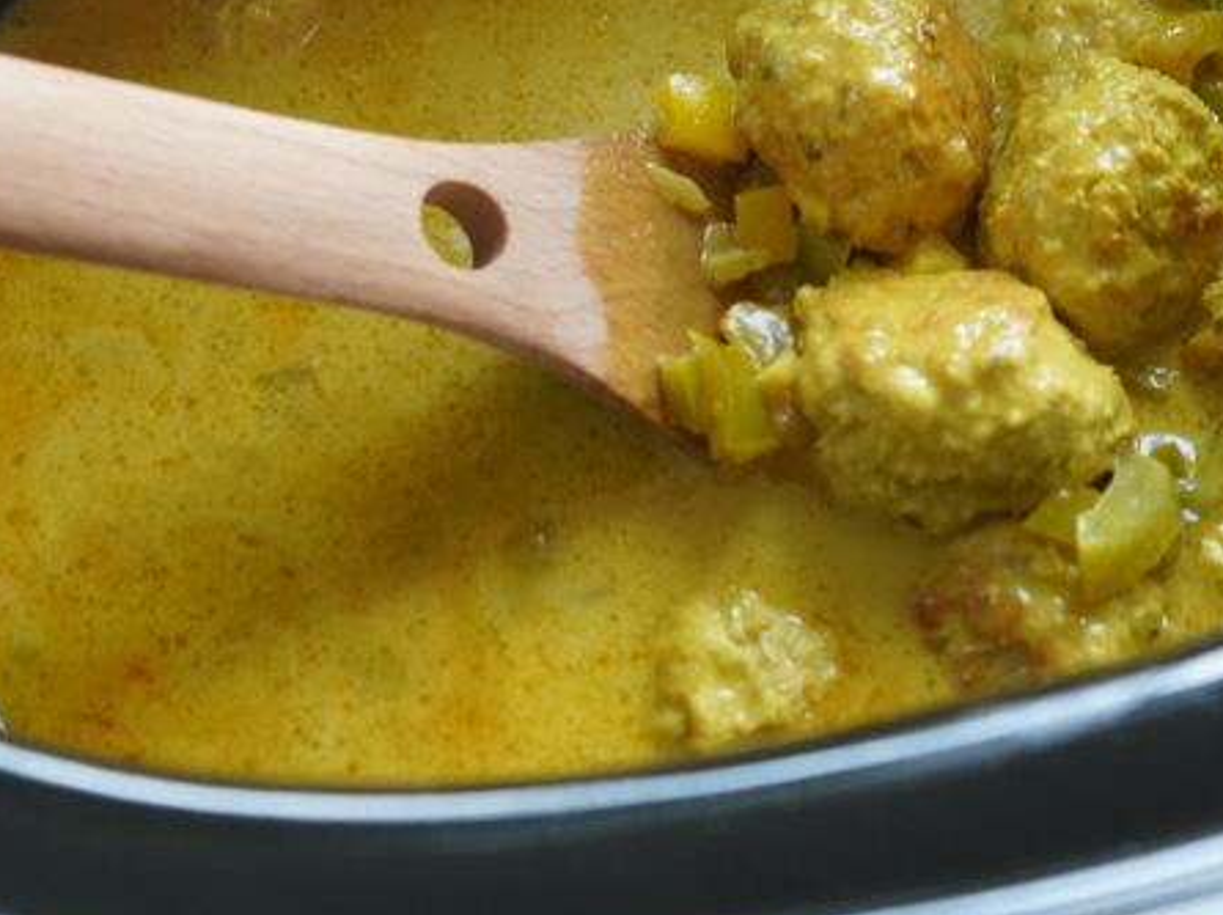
Please identify which of the spot at (509, 652) and the spot at (548, 37) is nearest the camera.
The spot at (509, 652) is in front.
Compute the norm of the vector from the spot at (702, 421) to the meatball at (949, 394). I need it in inches.
It comes to 1.5 inches.
How far away from the viewer does the meatball at (949, 394) sit in inches?
I'd estimate 15.8 inches.
What's the range from the camera to the spot at (702, 421) in inches?
It's 16.7 inches away.
Report the point-to-point distance between the spot at (70, 114) and the spot at (509, 652). I need it in inches.
approx 3.6 inches
Quick one: depth of the spot at (70, 114) in inches?
About 14.9 inches from the camera.
